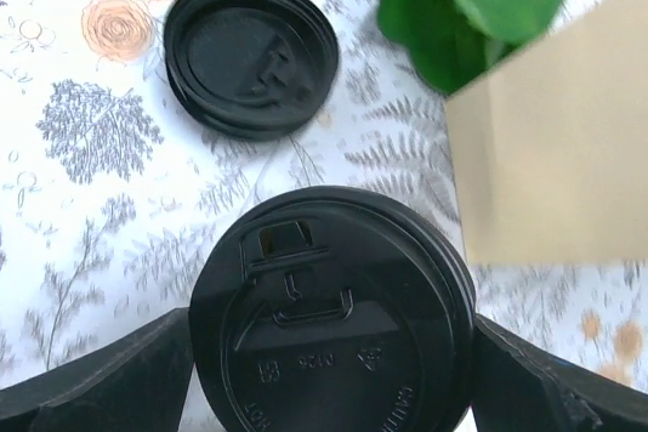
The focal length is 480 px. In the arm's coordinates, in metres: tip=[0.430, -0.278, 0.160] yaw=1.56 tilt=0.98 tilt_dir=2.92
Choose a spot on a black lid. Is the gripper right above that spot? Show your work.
Black lid: pixel (251, 51)
Spot straight below the gripper: (328, 322)
Gap right in the image ~ -0.012 m
Gap up in the image ~ 0.143 m
Image right, in the arm's axes = (cos(yaw), sin(yaw)) = (cos(1.56), sin(1.56)) = (0.011, 1.000)
Image up, in the arm's axes = (-sin(yaw), cos(yaw)) = (-1.000, 0.011)
Move = gap right * image right + gap up * image up = -0.012 * (0.011, 1.000) + 0.143 * (-1.000, 0.011) = (-0.143, -0.010) m
New position = tip + move = (0.430, -0.278) + (-0.143, -0.010) = (0.287, -0.288) m
Distance to move = sqrt((-0.143)**2 + (-0.010)**2) = 0.143 m
Lined up (within 0.02 m)? 0.143 >= 0.02, so no
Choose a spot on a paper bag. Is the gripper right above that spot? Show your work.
Paper bag: pixel (591, 145)
Spot straight below the gripper: (328, 322)
Gap right in the image ~ 0.125 m
Gap up in the image ~ 0.076 m
Image right, in the arm's axes = (cos(yaw), sin(yaw)) = (cos(1.56), sin(1.56)) = (0.011, 1.000)
Image up, in the arm's axes = (-sin(yaw), cos(yaw)) = (-1.000, 0.011)
Move = gap right * image right + gap up * image up = 0.125 * (0.011, 1.000) + 0.076 * (-1.000, 0.011) = (-0.075, 0.126) m
New position = tip + move = (0.430, -0.278) + (-0.075, 0.126) = (0.355, -0.152) m
Distance to move = sqrt((-0.075)**2 + 0.126**2) = 0.147 m
Lined up (within 0.02 m)? 0.147 >= 0.02, so no
